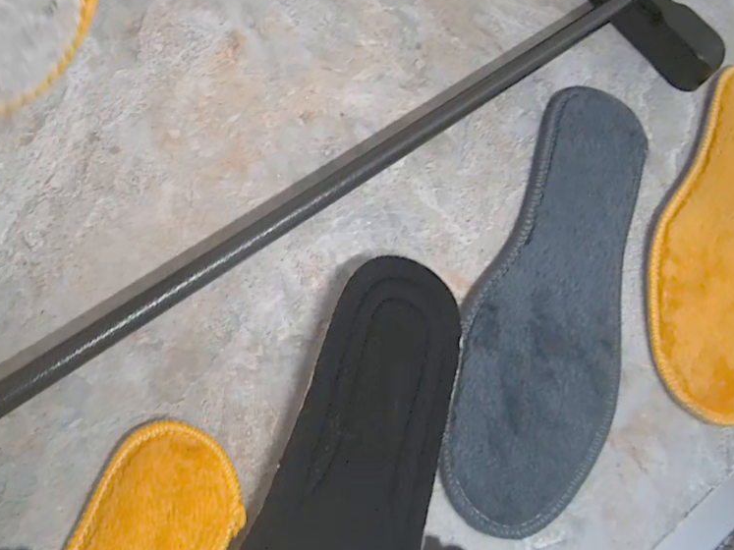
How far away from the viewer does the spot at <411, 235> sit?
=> 359 mm
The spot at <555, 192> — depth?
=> 393 mm
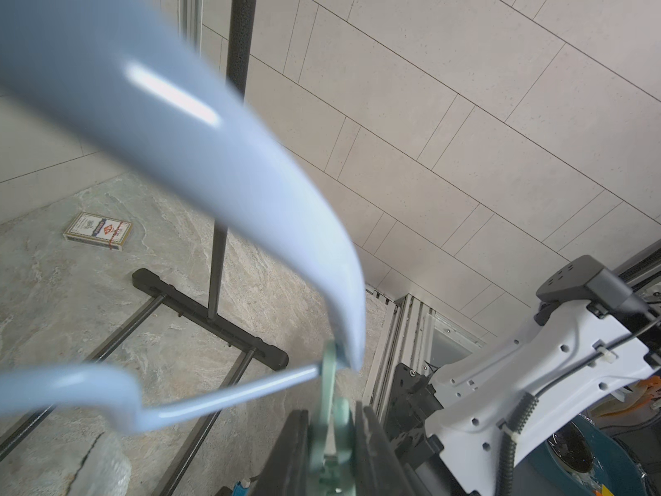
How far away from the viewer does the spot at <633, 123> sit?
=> 453 mm
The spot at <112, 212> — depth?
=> 594 mm
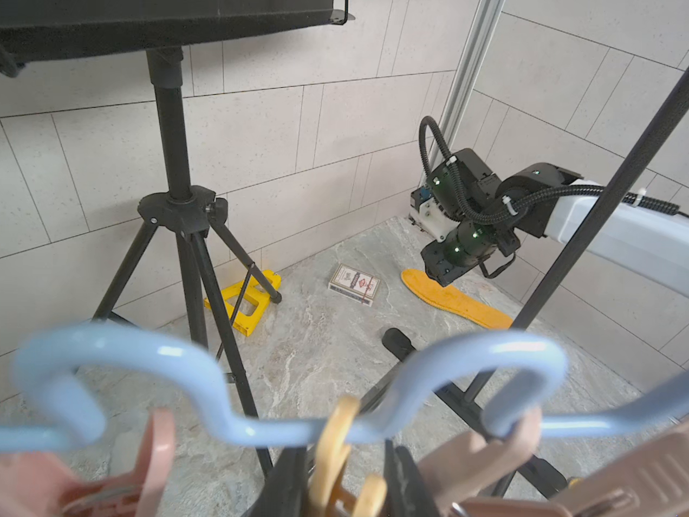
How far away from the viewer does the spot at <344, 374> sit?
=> 567 mm
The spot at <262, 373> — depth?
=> 545 mm
